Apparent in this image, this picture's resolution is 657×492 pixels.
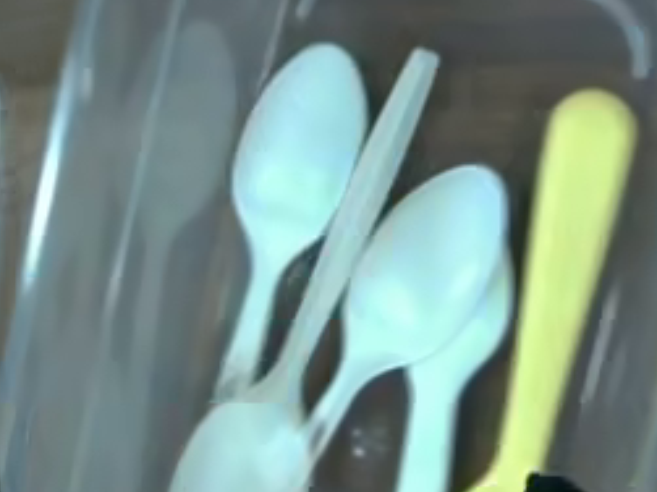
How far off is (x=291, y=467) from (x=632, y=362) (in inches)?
3.93

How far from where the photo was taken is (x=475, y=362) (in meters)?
0.244

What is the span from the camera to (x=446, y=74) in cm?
24.9

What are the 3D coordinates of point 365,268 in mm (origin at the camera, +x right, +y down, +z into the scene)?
(10, 6, 250)

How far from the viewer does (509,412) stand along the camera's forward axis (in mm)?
237

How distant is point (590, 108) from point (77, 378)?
5.93 inches

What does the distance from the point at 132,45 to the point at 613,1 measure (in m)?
0.136

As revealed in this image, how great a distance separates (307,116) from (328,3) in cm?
3.5

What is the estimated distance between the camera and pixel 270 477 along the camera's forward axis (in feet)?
0.821

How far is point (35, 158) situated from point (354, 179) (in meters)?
0.109

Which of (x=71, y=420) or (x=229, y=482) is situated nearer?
(x=71, y=420)

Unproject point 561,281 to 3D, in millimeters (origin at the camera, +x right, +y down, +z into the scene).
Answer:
(62, 9, 234)

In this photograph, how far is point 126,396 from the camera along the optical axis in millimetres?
273

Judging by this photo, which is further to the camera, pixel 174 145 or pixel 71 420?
pixel 174 145

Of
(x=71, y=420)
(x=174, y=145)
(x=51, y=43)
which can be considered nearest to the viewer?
(x=71, y=420)

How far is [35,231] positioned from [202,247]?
9.8cm

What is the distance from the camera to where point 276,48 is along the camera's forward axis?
10.24 inches

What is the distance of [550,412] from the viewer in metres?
0.236

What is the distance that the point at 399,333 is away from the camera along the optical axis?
24.7 cm

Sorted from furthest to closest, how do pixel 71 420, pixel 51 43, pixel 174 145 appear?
pixel 51 43
pixel 174 145
pixel 71 420

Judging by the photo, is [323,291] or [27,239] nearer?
[323,291]

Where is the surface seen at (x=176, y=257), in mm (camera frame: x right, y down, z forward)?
(-48, 4, 267)

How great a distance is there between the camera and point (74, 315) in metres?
0.196
